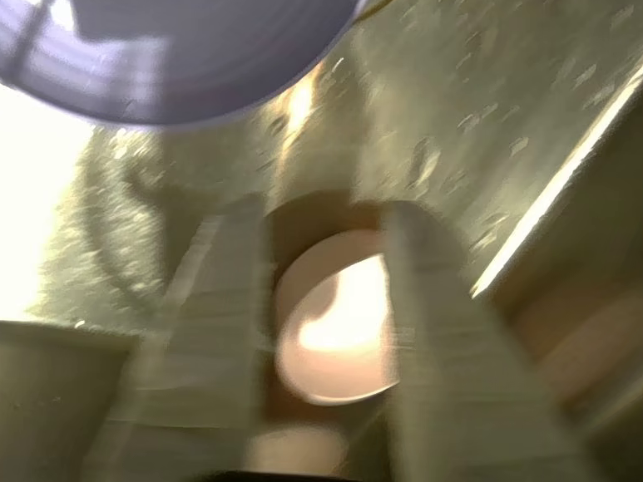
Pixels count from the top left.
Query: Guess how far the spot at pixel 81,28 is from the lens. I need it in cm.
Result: ~23.7 centimeters.
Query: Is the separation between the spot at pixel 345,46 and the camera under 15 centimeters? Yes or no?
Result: No.
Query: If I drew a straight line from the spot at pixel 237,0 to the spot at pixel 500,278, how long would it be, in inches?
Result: ~10.7 inches.
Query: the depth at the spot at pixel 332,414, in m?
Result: ~0.394 meters.
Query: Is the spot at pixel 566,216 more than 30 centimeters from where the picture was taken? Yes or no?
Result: Yes.
